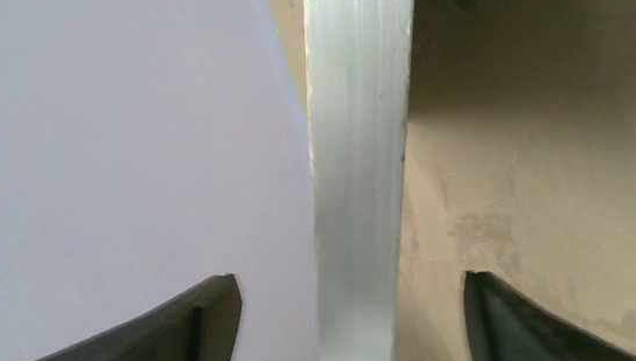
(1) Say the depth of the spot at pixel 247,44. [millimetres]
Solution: About 676 mm
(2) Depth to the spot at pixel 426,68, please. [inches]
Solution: About 15.7 in
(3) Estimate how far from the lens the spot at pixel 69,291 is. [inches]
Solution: About 21.5 in
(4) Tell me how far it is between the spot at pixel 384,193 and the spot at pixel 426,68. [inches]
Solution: About 12.7 in
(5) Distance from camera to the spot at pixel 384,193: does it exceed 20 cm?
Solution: No
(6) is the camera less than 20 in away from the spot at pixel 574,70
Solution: Yes
